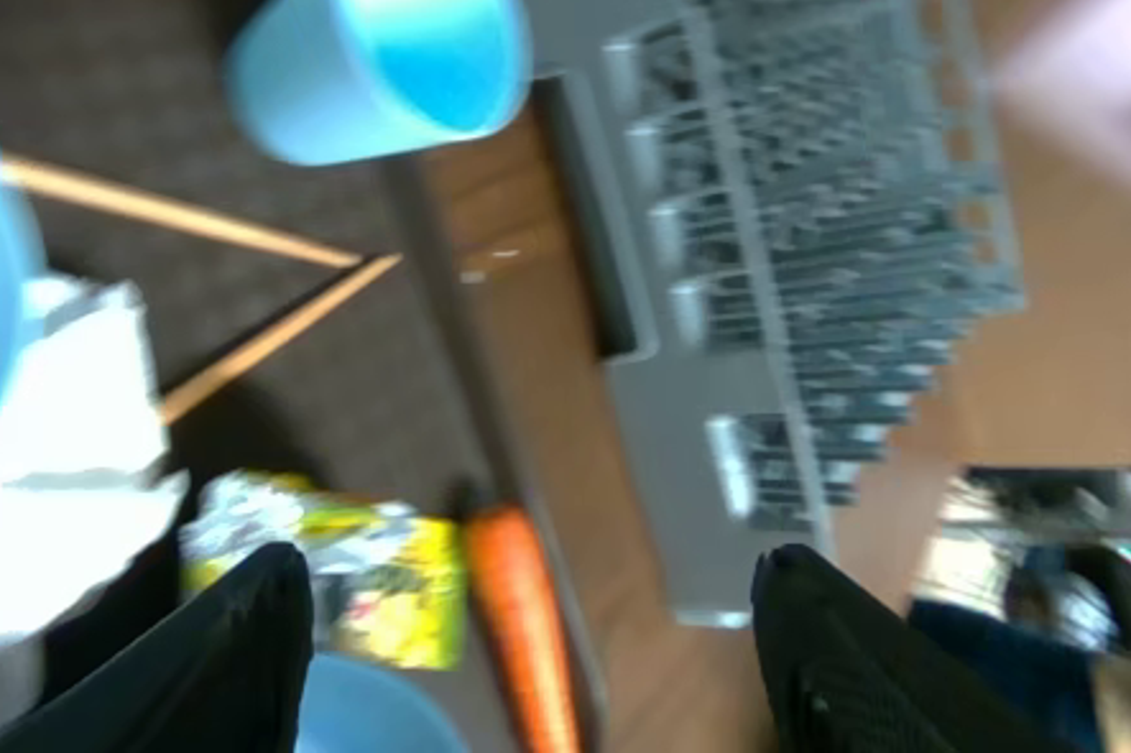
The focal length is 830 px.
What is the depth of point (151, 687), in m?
0.062
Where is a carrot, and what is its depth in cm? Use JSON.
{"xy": [501, 539], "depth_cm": 34.1}
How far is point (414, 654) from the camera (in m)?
0.322
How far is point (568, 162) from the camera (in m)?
0.429
